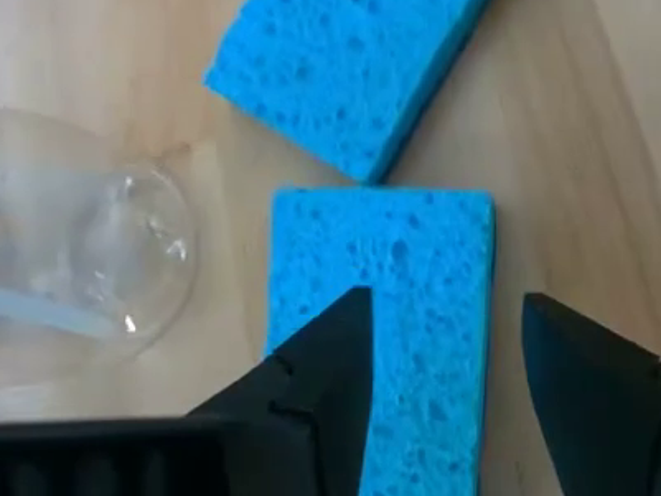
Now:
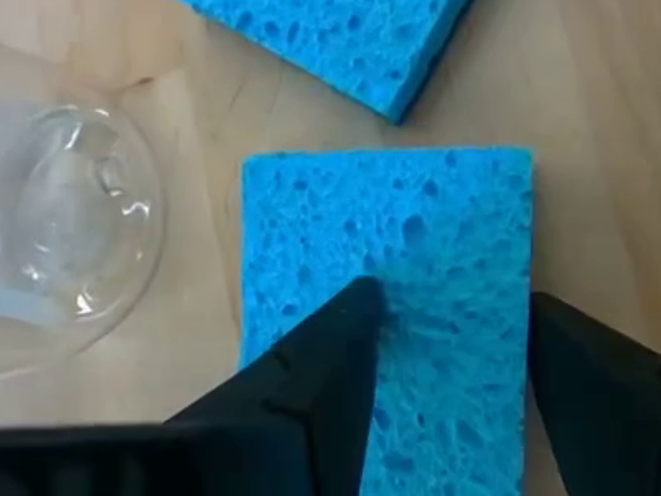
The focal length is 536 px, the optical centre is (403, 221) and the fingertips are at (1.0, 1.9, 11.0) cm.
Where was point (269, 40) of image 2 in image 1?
[278, 126]
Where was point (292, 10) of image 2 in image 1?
[296, 104]
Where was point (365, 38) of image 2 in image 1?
[348, 126]
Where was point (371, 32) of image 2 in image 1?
[353, 122]
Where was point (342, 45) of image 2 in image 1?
[331, 131]
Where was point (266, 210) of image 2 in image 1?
[289, 233]
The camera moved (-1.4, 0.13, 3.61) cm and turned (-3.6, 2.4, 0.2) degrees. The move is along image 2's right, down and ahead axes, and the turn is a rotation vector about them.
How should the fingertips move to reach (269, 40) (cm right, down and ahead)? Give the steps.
In image 1: (278, 126)
Lens distortion: small
With the camera's turn undone = (278, 126) rotated by (3.6, -2.4, -0.2) degrees = (252, 90)
Parallax in y = 90 - 40 = 50 px
Pixels from centre = 90 - 221 = -131 px
Depth = (focal length · move down - pixels from centre · move ahead) / parallax = (536 · 0.13 - (-131) · 3.61) / 50 = (69.68 - (-472.91)) / 50 = 542.59 / 50 = 10.9 cm
Right of the camera = (x - centre x) · depth / focal length = (269 - 403) · 10.9 / 536 = -2.7 cm
Down from the camera = (y - centre y) · depth / focal length = (40 - 221) · 10.9 / 536 = -3.7 cm
From the fingertips = (right, down, depth) - fingertips = (-2.7, -3.7, 10.9) - (1.0, 1.9, 11.0) = (-3.7, -5.6, -0.1) cm
Between the fingers? no
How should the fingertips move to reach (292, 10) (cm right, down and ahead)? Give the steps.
In image 1: (296, 104)
Lens distortion: small
With the camera's turn undone = (296, 104) rotated by (3.6, -2.4, -0.2) degrees = (270, 67)
Parallax in y = 67 - 10 = 57 px
Pixels from centre = 67 - 221 = -154 px
Depth = (focal length · move down - pixels from centre · move ahead) / parallax = (536 · 0.13 - (-154) · 3.61) / 57 = (69.68 - (-555.94)) / 57 = 625.62 / 57 = 11.0 cm
Right of the camera = (x - centre x) · depth / focal length = (292 - 403) · 11.0 / 536 = -2.3 cm
Down from the camera = (y - centre y) · depth / focal length = (10 - 221) · 11.0 / 536 = -4.3 cm
From the fingertips = (right, down, depth) - fingertips = (-2.3, -4.3, 11.0) - (1.0, 1.9, 11.0) = (-3.3, -6.2, 0.0) cm
Between the fingers? no
